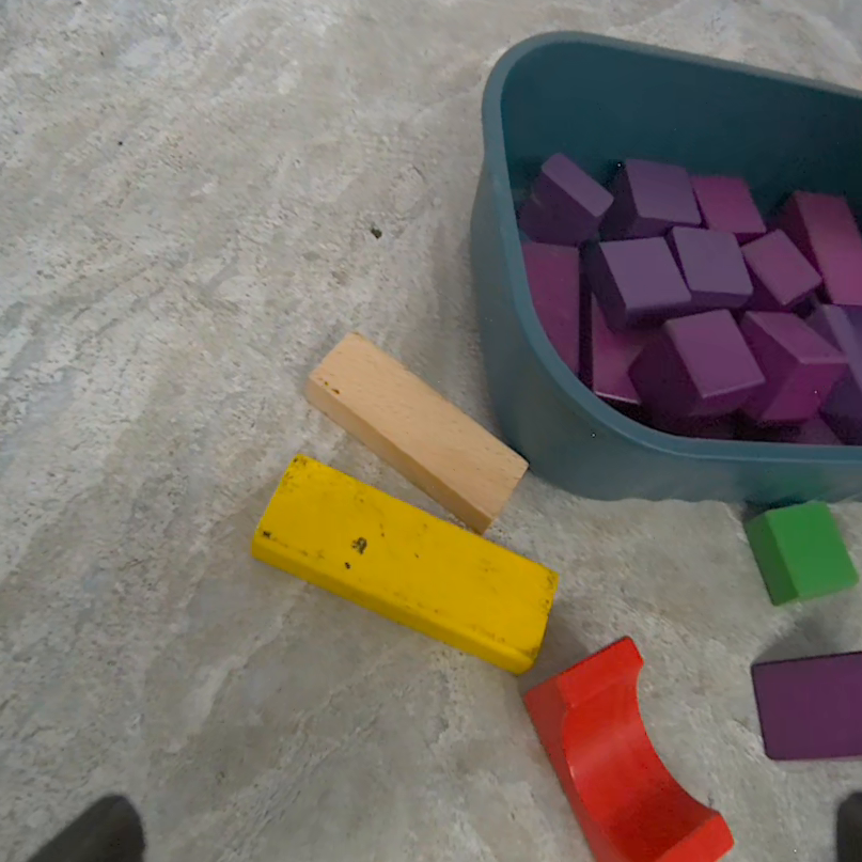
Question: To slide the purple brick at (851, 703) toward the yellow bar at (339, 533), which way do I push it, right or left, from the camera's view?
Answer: left

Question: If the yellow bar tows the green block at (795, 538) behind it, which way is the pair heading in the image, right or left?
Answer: left

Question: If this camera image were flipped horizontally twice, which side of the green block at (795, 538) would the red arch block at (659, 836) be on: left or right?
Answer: left

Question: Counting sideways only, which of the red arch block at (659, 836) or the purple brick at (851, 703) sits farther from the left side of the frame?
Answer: the purple brick

